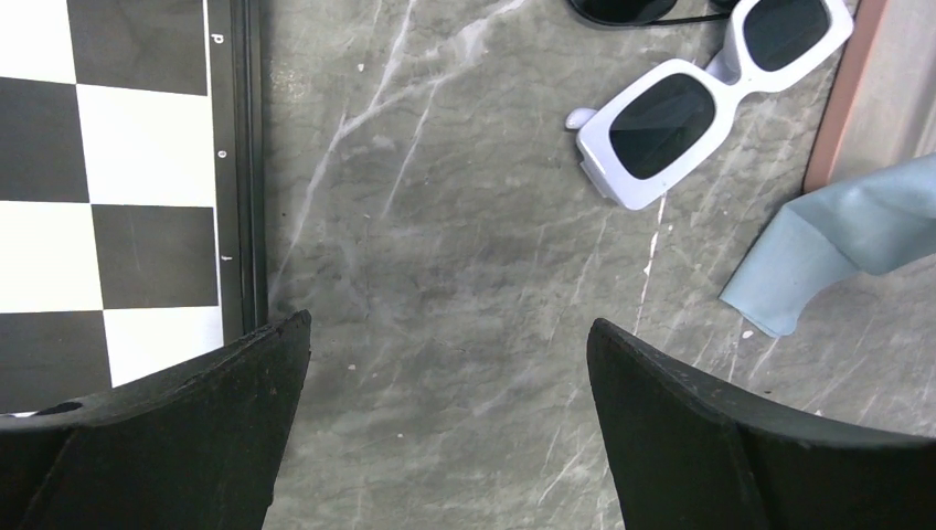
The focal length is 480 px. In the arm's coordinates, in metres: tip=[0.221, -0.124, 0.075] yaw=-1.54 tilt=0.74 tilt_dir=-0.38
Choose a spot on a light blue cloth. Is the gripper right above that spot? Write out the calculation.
Light blue cloth: at (852, 229)
Where the gripper would land: (401, 276)
Offset right in the image ≈ 0.239 m
Offset up in the image ≈ 0.016 m
Image right, in the arm's axes = (cos(yaw), sin(yaw)) = (cos(-1.54), sin(-1.54)) = (0.031, -1.000)
Image up, in the arm's axes = (-sin(yaw), cos(yaw)) = (1.000, 0.031)
Move = offset right · image right + offset up · image up = 0.239 · (0.031, -1.000) + 0.016 · (1.000, 0.031) = (0.023, -0.239) m
New position = tip + move = (0.221, -0.124) + (0.023, -0.239) = (0.244, -0.363) m
Distance to move = √(0.023² + (-0.239)²) = 0.240 m
Lined up (within 0.02 m)? 0.240 ≥ 0.02, so no
